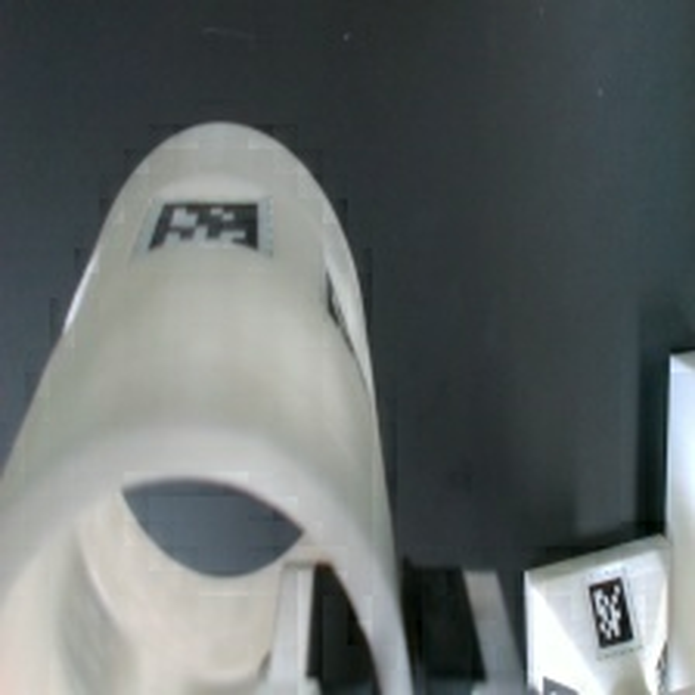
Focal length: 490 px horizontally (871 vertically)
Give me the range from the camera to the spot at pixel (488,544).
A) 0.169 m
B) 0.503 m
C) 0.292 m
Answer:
C)
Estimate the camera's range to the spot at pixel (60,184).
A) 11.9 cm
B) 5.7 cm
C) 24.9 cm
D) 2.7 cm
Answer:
C)
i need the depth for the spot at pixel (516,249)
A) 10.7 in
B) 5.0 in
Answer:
A)
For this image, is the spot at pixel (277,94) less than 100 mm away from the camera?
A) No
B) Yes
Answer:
A)
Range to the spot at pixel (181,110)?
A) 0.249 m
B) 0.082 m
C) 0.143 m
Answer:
A)
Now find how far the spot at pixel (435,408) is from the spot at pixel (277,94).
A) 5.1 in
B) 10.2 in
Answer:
A)
